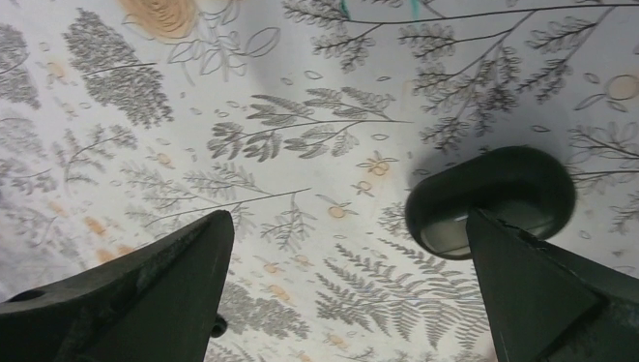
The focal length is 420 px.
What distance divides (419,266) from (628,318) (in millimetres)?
158

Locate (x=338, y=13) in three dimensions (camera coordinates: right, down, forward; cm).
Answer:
(0.7, -5.9, 14.4)

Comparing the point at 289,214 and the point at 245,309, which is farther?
the point at 245,309

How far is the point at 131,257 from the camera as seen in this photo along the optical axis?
0.102 meters

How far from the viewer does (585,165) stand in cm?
14.2

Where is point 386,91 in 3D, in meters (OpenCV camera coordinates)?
(0.026, -0.034, 0.156)

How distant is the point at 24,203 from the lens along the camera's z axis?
0.380m

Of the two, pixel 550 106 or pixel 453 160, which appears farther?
pixel 453 160

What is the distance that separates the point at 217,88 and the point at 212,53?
0.017m

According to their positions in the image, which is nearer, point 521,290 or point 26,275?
point 521,290

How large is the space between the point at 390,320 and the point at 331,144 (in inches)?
5.36

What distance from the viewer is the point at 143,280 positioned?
0.091 meters

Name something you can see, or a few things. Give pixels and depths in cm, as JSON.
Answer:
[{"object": "case", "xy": [489, 191], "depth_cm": 14.4}]

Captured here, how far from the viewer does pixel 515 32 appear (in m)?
0.123

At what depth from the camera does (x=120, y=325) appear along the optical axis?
0.082 metres

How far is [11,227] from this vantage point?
0.435 metres

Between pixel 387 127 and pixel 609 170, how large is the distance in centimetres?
8.2

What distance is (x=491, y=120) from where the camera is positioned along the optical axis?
14.6 centimetres
